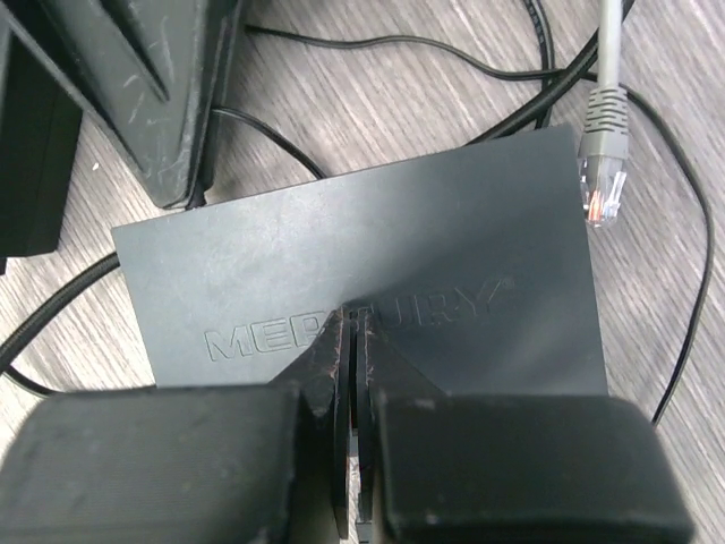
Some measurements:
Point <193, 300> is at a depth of 14 cm.
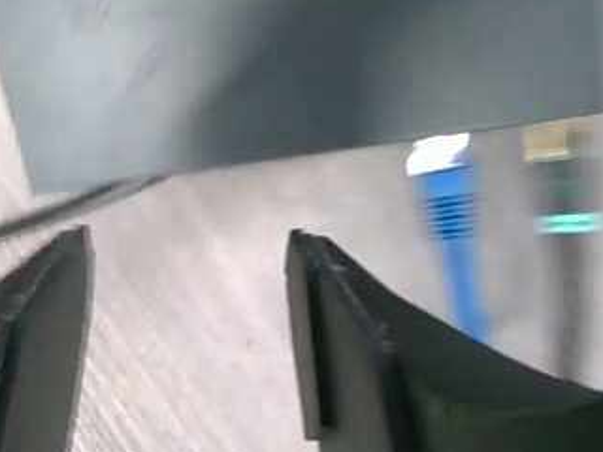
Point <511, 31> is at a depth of 19 cm.
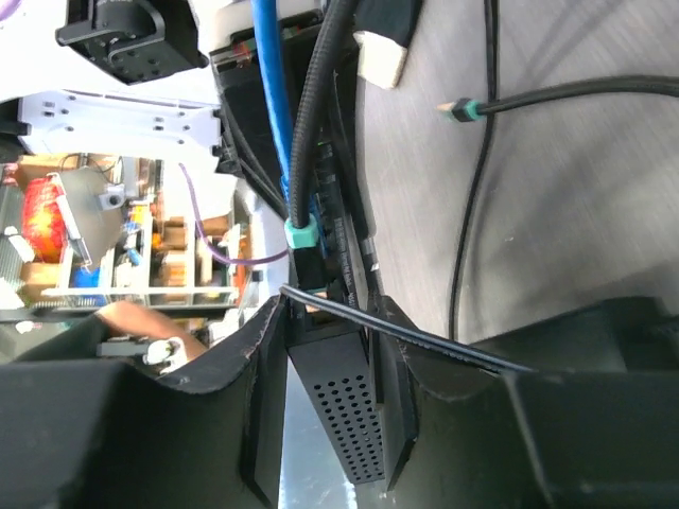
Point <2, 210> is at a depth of 324 cm.
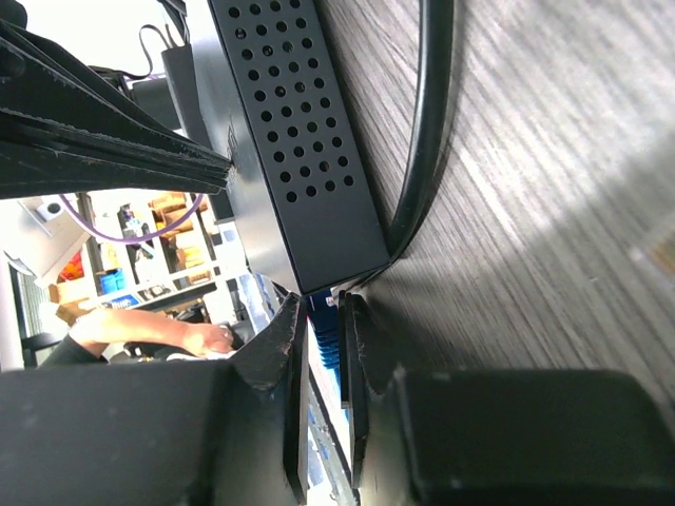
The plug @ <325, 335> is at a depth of 14 cm.
